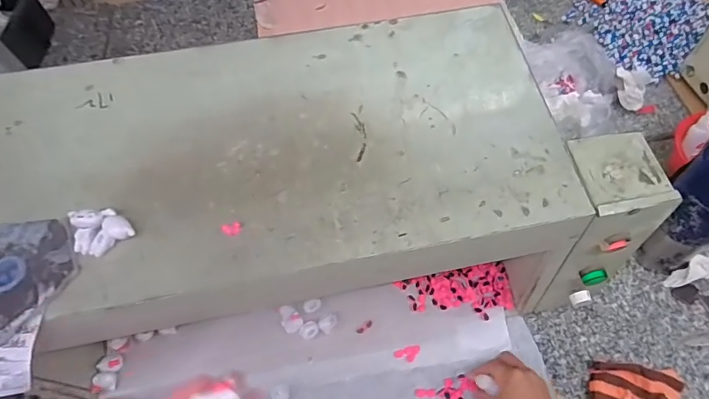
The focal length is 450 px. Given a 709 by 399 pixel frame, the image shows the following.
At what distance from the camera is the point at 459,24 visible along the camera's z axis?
512 mm

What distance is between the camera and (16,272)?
405mm

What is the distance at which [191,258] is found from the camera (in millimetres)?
398

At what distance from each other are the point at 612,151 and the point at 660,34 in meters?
0.594

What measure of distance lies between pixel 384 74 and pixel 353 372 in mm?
382

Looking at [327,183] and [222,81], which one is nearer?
[327,183]

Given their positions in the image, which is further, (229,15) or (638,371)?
(229,15)

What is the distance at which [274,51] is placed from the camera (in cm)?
52.7

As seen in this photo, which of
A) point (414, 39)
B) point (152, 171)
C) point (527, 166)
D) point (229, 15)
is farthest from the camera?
point (229, 15)

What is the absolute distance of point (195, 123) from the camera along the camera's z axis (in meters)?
0.475

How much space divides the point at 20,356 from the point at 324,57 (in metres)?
0.371

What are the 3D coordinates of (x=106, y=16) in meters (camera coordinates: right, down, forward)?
(-0.527, -0.397, 1.085)

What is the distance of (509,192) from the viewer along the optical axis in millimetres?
389

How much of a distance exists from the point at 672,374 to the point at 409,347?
34.7 cm

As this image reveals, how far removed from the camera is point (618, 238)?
41.4 cm

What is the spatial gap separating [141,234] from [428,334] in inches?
14.85

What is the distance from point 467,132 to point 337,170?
0.422 ft

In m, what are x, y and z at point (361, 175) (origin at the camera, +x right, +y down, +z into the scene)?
(0.009, -0.022, 0.420)

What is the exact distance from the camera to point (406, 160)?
0.419 meters

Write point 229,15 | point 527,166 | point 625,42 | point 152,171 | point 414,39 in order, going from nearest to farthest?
point 527,166 < point 152,171 < point 414,39 < point 625,42 < point 229,15

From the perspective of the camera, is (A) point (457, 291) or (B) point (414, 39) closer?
(B) point (414, 39)

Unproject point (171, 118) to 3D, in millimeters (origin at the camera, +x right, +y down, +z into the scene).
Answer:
(-175, -80, 481)

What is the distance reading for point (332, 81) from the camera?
0.485m
